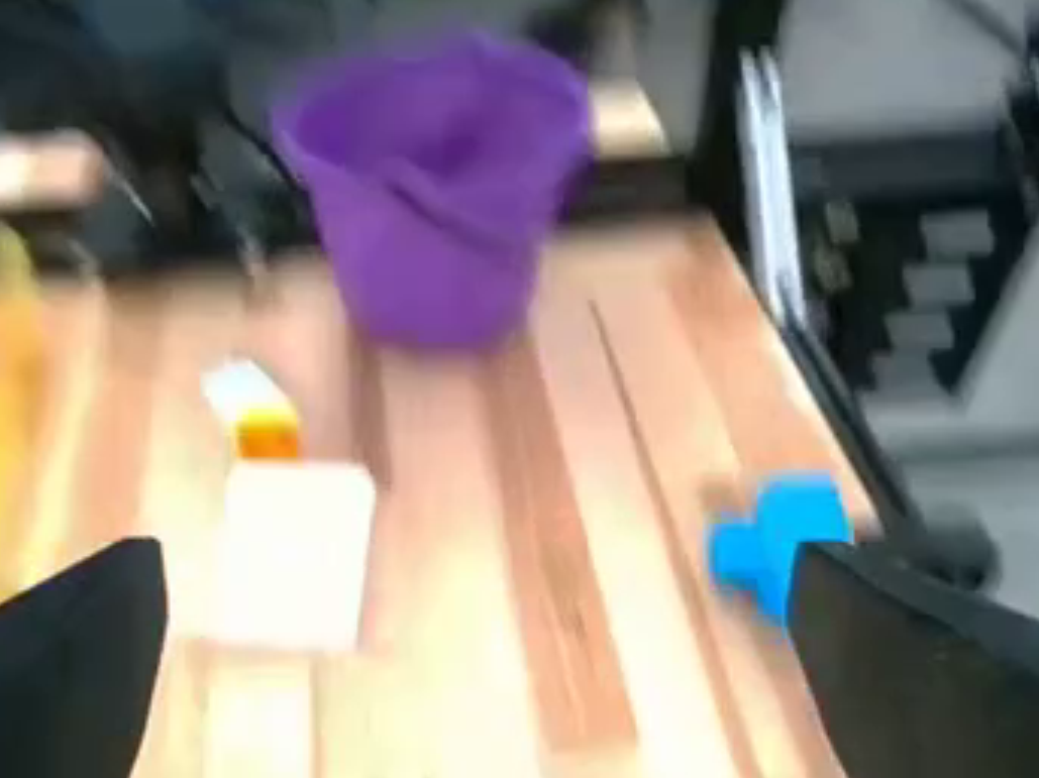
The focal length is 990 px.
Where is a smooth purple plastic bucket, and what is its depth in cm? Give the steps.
Position in the image: (431, 134)
Endpoints: (417, 46), (479, 346)
Span in the image = √((479 - 417)² + (346 - 46)²) = 306 px
Real span ≈ 17.7 cm
Depth = focal length × real span / span in the image = 990 × 17.7 / 306 = 57.3 cm
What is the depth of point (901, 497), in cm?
47.3
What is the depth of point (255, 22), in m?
2.826
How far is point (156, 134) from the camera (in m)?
0.600
